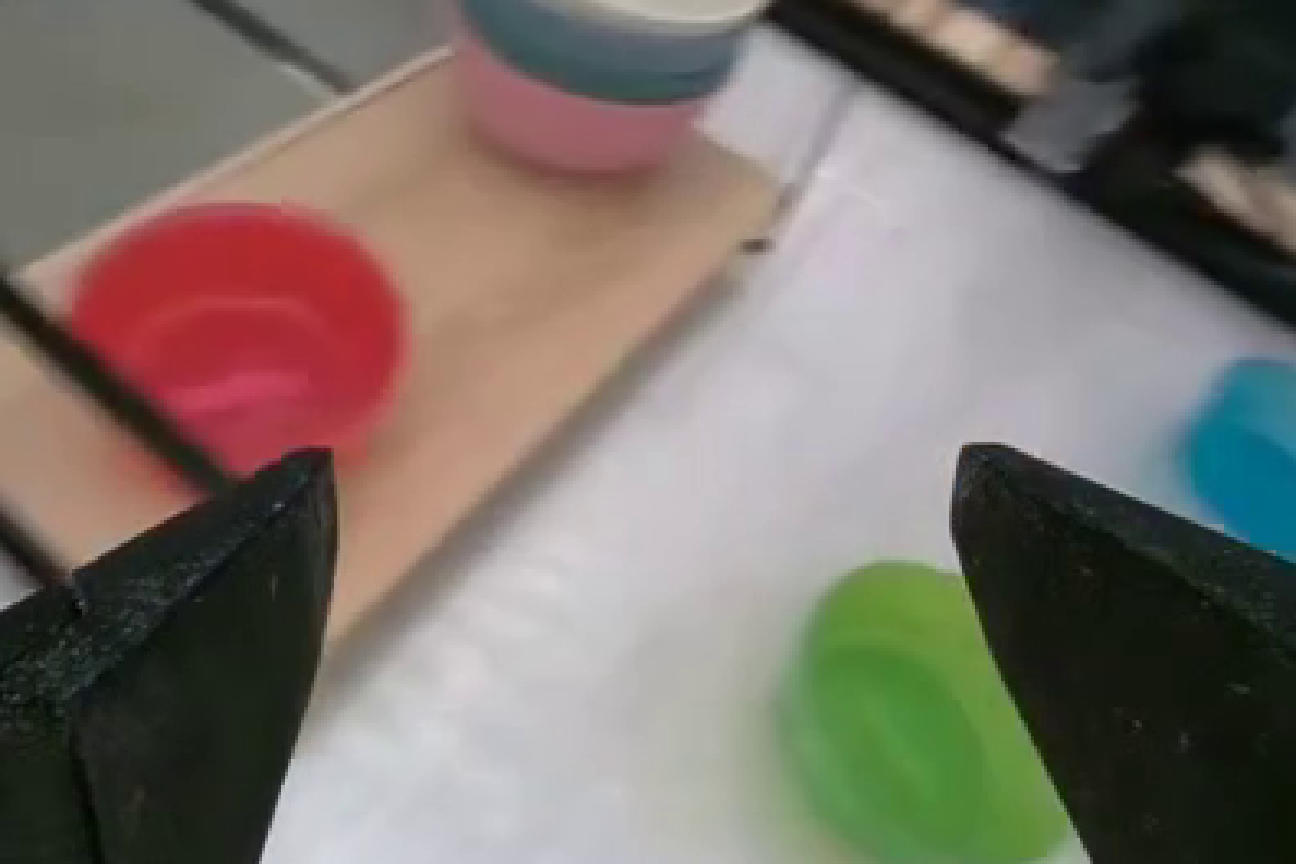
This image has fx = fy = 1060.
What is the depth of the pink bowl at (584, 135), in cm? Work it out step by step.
Actual size ≈ 11.1 cm
Edges: (459, 80), (674, 148)
Size in pixels = √((674 − 459)² + (148 − 80)²) = 225 px
Distance from the camera = focal length × actual size / size in pixels = 1060 × 11.1 / 225 = 52.3 cm
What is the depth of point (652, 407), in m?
0.53
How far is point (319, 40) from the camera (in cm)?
201.5
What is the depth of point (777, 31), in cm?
81.2
